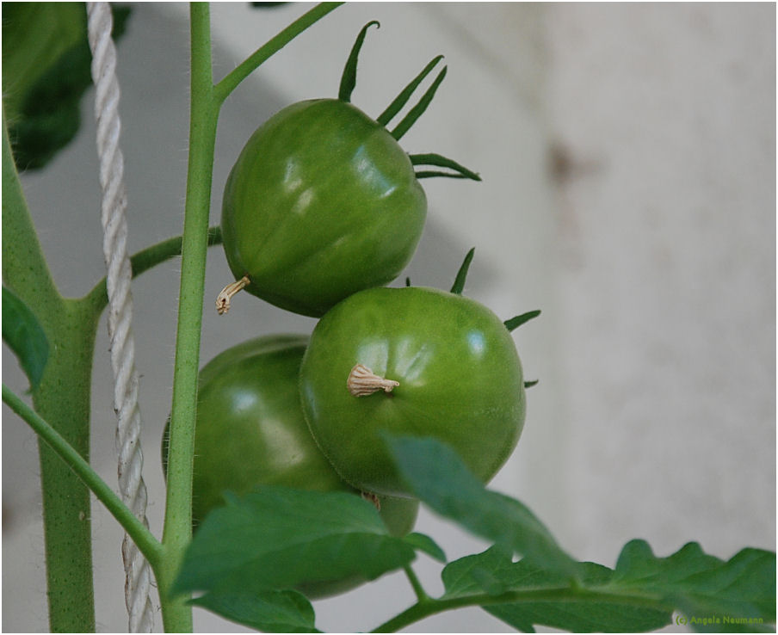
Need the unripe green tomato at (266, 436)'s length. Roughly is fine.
around 7 cm
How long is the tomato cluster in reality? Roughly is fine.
My estimate is 14 cm.
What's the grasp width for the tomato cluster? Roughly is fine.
About 8 cm, judging by the image.
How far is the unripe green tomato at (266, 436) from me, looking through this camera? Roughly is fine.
Looks like 31 cm.
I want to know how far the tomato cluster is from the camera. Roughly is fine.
29 cm.
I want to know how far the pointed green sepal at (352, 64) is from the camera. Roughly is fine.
The depth is 33 cm.
